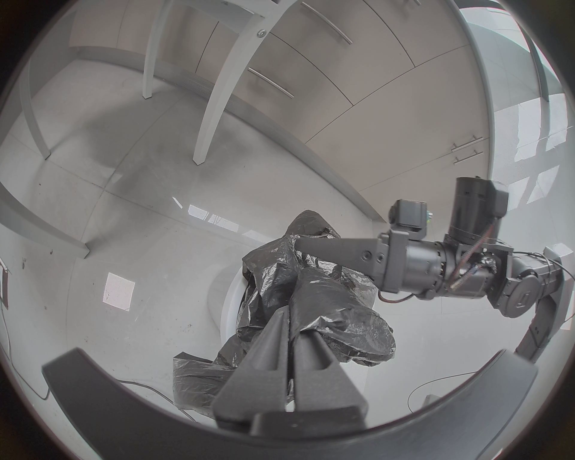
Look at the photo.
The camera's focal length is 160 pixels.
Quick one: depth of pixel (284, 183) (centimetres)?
It's 57.8 centimetres away.
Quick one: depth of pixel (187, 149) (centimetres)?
It's 36.6 centimetres away.
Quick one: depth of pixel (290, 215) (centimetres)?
It's 56.0 centimetres away.
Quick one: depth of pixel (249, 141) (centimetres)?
It's 51.4 centimetres away.
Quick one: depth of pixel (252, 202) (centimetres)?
It's 47.0 centimetres away.
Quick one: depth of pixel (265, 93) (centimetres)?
It's 37.3 centimetres away.
